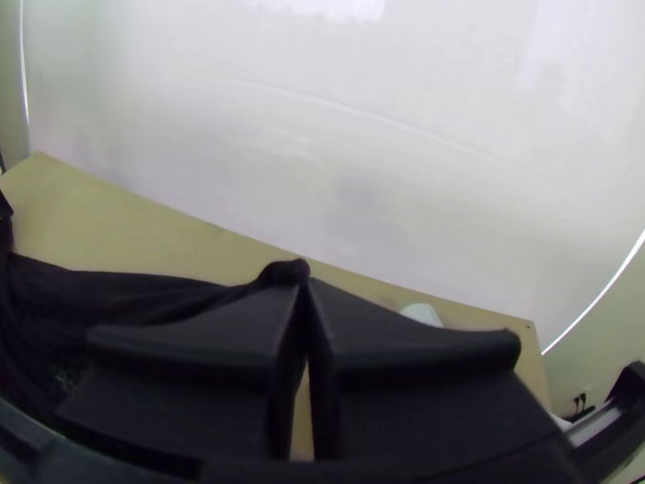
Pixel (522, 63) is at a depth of 339 millimetres.
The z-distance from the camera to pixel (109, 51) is 455 millimetres.
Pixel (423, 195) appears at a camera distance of 518 millimetres.
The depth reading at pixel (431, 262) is 596 millimetres.
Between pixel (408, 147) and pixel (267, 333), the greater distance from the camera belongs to pixel (408, 147).
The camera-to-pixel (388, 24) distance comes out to 361 millimetres.
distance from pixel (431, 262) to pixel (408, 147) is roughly 244 millimetres
